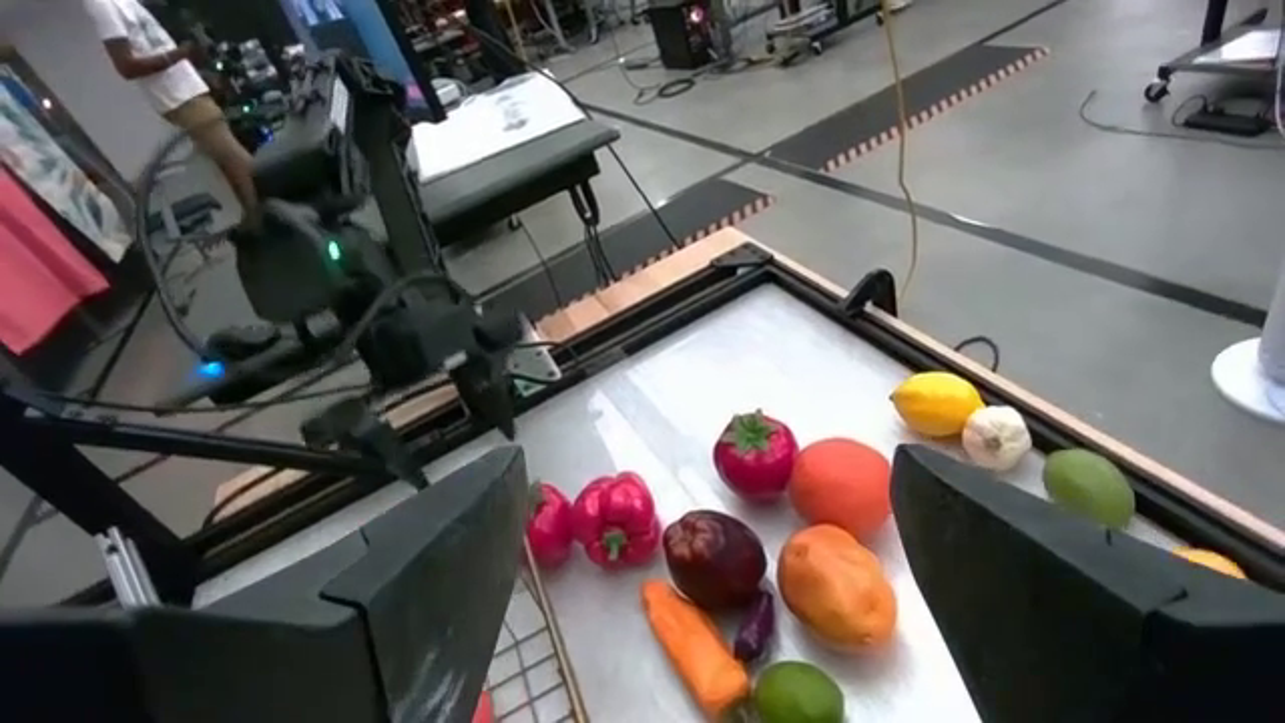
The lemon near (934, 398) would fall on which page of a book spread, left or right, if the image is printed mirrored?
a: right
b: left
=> b
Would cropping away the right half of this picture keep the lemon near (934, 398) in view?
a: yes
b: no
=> b
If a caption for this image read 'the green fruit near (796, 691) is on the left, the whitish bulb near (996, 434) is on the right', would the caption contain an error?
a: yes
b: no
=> b
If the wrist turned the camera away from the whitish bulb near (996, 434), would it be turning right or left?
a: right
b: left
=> b
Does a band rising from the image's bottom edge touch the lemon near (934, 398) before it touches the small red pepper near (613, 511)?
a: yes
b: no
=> b
